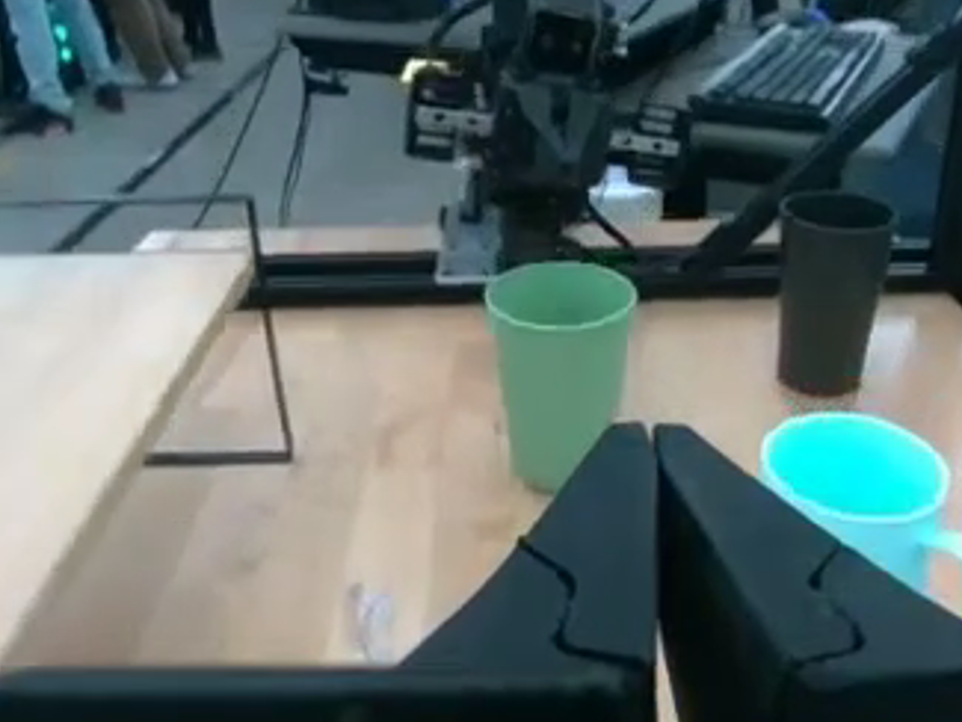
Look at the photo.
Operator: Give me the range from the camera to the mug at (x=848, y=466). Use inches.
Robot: 19.4 in
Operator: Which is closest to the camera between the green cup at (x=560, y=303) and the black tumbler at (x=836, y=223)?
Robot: The green cup
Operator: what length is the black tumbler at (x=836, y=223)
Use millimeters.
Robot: 141 mm
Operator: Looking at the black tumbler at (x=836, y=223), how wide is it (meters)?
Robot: 0.062 m
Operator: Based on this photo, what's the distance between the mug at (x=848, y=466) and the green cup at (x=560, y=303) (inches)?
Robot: 7.7 in
